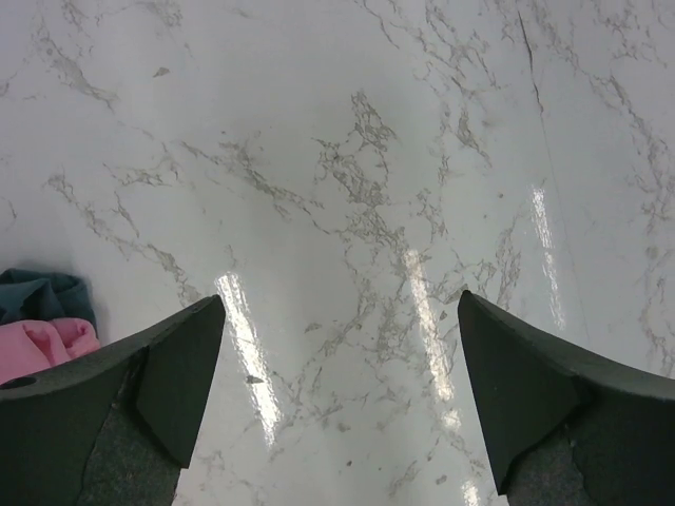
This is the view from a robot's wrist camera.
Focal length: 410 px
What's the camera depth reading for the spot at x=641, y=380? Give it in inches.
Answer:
3.0in
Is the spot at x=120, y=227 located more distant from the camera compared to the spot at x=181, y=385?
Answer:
yes
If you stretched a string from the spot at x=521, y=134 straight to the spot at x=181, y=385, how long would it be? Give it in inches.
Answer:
13.4in
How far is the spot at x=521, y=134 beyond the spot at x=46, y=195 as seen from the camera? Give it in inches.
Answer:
2.0in
